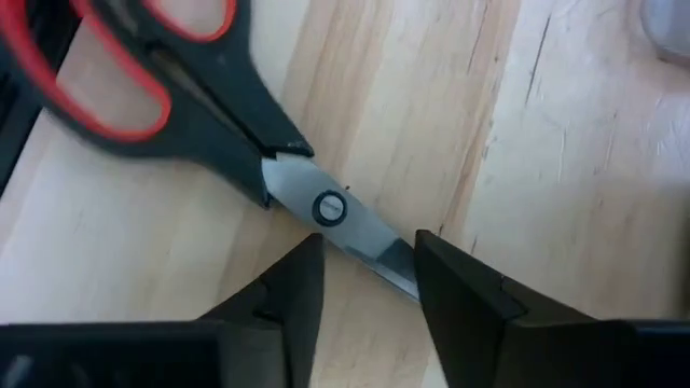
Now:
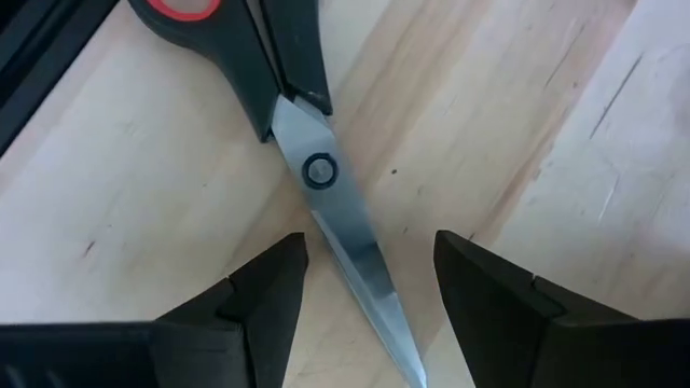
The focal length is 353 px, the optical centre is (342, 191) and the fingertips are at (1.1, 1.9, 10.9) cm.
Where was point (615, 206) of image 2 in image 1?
[569, 160]
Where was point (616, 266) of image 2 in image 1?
[588, 217]
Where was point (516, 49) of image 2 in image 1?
[431, 42]
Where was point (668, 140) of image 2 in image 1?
[600, 84]
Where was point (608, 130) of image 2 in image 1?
[540, 91]
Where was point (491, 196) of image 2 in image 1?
[448, 185]
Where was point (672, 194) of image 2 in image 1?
[620, 132]
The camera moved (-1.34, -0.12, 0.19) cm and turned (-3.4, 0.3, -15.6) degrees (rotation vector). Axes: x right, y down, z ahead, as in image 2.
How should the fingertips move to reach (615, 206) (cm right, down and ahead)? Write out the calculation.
Match in image 1: (569, 160)
Lens distortion: small
Corrected for the turn = (569, 160) rotated by (3.4, -0.3, 15.6) degrees = (570, 201)
Shift in x = 570 − 615 = -45 px
Pixels from centre = 570 − 342 = 228 px
Depth = (focal length × move right − pixels from centre × move ahead) ÷ shift = (353 × (-1.34) − 228 × 0.19) ÷ (-45) = (-473.02 − 43.32) ÷ (-45) = -516.34 ÷ (-45) = 11.5 cm
Right of the camera = (x − centre x) × depth ÷ focal length = (615 − 342) × 11.5 ÷ 353 = 8.9 cm
Down from the camera = (y − centre y) × depth ÷ focal length = (206 − 191) × 11.5 ÷ 353 = 0.5 cm
From the fingertips = (right, down, depth) − fingertips = (8.9, 0.5, 11.5) − (1.1, 1.9, 10.9) = (7.8, -1.4, 0.6) cm
Would closing now pinch that exact spot? no
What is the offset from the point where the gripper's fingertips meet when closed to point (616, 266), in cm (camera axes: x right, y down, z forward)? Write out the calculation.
Match in image 1: (588, 217)
Lens distortion: small
Corrected for the turn = (588, 217) rotated by (3.4, -0.3, 15.6) degrees = (570, 260)
Shift in x = 570 − 616 = -46 px
Pixels from centre = 570 − 342 = 228 px
Depth = (focal length × move right − pixels from centre × move ahead) ÷ shift = (353 × (-1.34) − 228 × 0.19) ÷ (-46) = (-473.02 − 43.32) ÷ (-46) = -516.34 ÷ (-46) = 11.2 cm
Right of the camera = (x − centre x) × depth ÷ focal length = (616 − 342) × 11.2 ÷ 353 = 8.7 cm
Down from the camera = (y − centre y) × depth ÷ focal length = (266 − 191) × 11.2 ÷ 353 = 2.4 cm
From the fingertips = (right, down, depth) − fingertips = (8.7, 2.4, 11.2) − (1.1, 1.9, 10.9) = (7.6, 0.5, 0.3) cm
Would closing now pinch that exact spot? no
